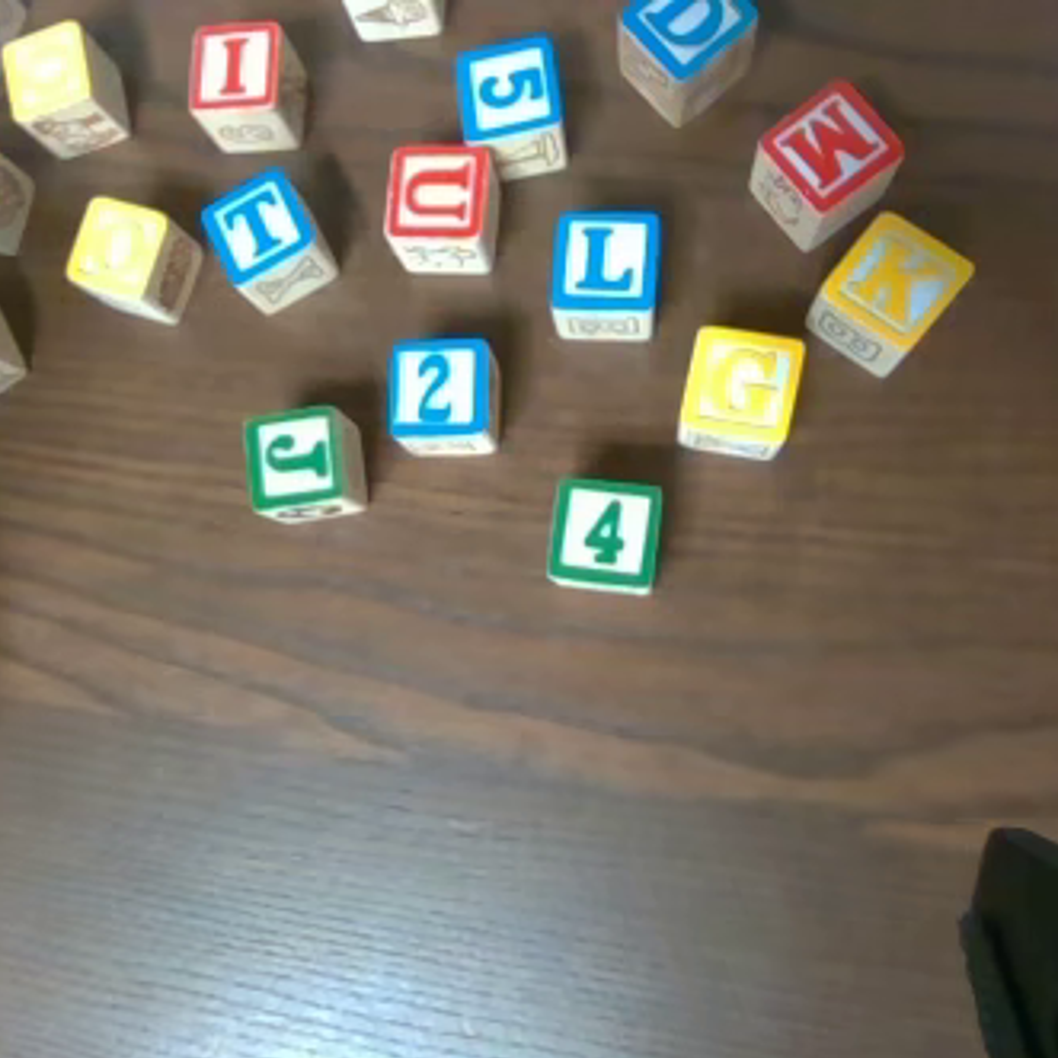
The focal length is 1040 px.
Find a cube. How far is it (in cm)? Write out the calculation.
Position in the image: (308, 481)
Edges: (299, 409), (312, 520)
Apparent span = √((312 - 299)² + (520 - 409)²) = 112 px
Real span ≈ 3.5 cm
Depth = focal length × real span / apparent span = 1040 × 3.5 / 112 = 32.5 cm
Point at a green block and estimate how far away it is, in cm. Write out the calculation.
Position in the image: (599, 557)
Edges: (600, 590), (611, 482)
Apparent span = √((611 - 600)² + (590 - 482)²) = 109 px
Real span ≈ 3.2 cm
Depth = focal length × real span / apparent span = 1040 × 3.2 / 109 = 30.5 cm
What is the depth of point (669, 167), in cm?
33.7
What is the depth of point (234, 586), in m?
0.356
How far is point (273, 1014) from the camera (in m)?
0.341
